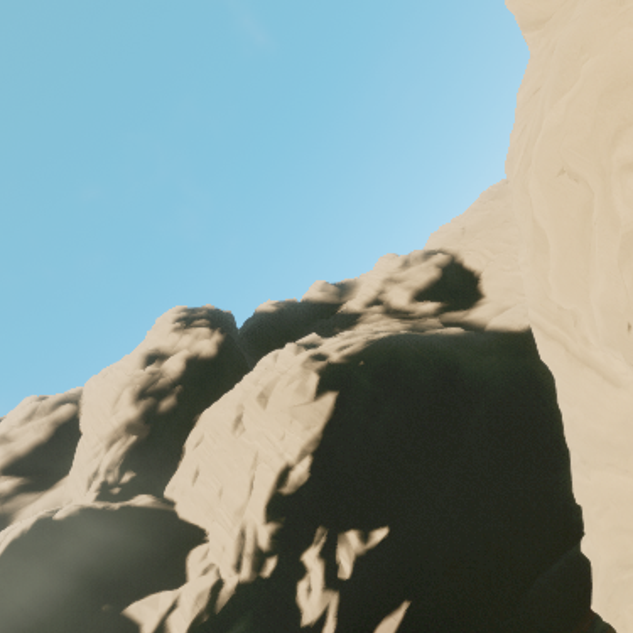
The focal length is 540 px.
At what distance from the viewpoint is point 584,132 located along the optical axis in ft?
59.9

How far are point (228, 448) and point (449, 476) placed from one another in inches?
921

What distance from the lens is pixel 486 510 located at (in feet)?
165

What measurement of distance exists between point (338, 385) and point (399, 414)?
7672 millimetres

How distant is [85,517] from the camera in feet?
189

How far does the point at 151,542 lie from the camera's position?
56459 millimetres

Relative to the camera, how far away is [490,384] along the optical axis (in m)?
61.0

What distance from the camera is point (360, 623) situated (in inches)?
1743

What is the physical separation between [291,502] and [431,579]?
550 inches

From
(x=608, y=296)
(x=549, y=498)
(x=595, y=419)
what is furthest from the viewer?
(x=549, y=498)

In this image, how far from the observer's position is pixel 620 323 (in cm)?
1906

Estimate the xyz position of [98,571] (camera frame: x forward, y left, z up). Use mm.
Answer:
(55853, 23463, -27666)

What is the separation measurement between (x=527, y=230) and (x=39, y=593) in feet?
191

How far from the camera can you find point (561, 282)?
73.2ft

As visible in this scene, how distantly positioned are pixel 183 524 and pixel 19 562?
1774cm

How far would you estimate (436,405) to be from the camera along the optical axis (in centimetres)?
5764

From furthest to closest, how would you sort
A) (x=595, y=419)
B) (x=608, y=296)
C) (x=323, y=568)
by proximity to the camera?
(x=323, y=568) → (x=595, y=419) → (x=608, y=296)

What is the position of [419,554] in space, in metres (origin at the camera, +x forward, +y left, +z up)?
(46.07, -8.97, -21.02)

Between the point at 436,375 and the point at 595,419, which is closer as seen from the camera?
the point at 595,419

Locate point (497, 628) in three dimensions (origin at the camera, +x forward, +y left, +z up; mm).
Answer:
(44584, -15352, -26795)

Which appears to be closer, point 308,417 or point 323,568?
point 323,568

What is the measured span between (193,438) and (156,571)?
15.0 meters

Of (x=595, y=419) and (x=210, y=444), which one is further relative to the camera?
(x=210, y=444)
